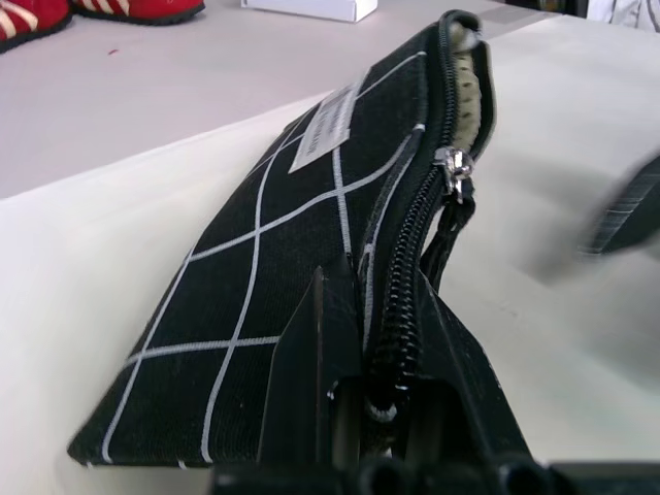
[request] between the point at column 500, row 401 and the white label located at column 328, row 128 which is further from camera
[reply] the white label located at column 328, row 128
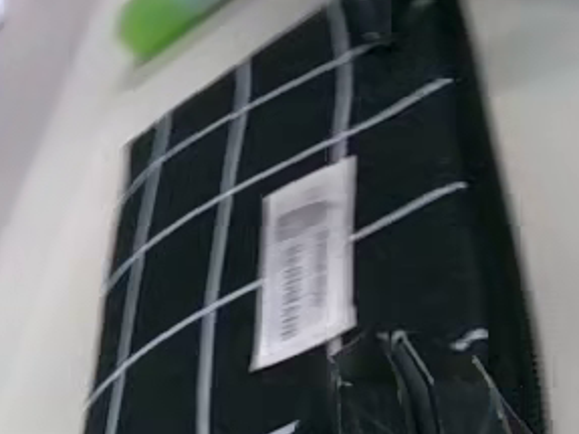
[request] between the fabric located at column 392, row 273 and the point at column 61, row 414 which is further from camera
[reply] the point at column 61, row 414
